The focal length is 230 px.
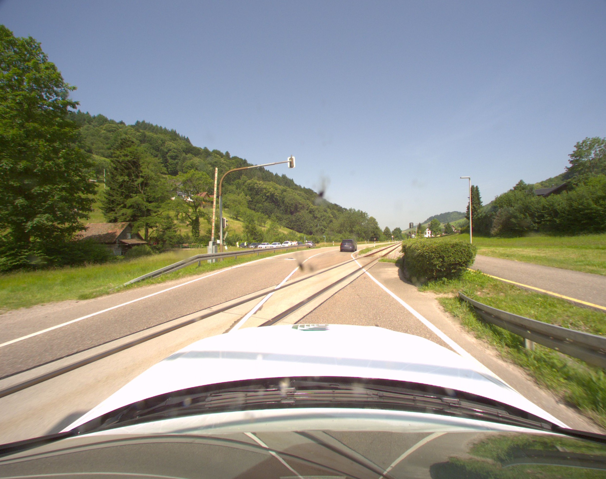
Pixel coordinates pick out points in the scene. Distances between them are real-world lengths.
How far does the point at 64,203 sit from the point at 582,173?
3598 inches

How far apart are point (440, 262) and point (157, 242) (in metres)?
61.2

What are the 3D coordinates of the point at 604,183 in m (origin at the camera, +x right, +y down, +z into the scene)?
(59.75, -10.88, 45.53)

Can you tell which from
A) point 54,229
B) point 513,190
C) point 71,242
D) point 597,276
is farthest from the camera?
point 513,190

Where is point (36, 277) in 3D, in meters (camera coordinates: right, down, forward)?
(-16.62, 2.38, 13.90)

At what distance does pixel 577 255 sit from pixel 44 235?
114 feet

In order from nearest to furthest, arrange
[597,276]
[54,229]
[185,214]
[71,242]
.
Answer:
1. [597,276]
2. [54,229]
3. [71,242]
4. [185,214]

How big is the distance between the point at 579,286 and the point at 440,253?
2.82 m

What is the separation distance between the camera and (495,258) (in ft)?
36.1

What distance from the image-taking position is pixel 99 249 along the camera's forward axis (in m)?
23.8

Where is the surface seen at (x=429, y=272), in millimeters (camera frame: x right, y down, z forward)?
(3788, 1041, 7031)

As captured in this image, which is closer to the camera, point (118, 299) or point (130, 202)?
point (118, 299)

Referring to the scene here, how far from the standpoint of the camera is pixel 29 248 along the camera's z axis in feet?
61.4

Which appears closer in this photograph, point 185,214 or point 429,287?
point 429,287

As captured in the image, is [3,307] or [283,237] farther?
[283,237]

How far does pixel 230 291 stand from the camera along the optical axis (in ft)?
21.1

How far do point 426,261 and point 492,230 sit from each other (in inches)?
3008

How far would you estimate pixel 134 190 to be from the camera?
4967 centimetres

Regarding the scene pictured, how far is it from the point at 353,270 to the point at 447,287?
4798mm

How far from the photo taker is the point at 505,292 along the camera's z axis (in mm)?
5263

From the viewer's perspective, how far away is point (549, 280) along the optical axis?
5949 millimetres

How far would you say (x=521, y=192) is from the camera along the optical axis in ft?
205

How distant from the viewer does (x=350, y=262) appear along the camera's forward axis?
47.0ft
